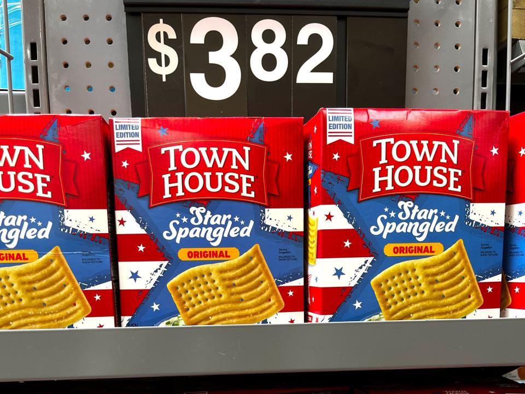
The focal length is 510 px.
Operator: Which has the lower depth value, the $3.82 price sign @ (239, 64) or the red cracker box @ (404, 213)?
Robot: the red cracker box
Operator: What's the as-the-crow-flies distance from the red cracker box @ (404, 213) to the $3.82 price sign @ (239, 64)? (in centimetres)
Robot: roughly 29.2 cm
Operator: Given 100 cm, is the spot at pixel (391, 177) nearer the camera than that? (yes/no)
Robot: yes
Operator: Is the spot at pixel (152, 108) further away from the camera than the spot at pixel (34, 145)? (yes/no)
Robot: yes
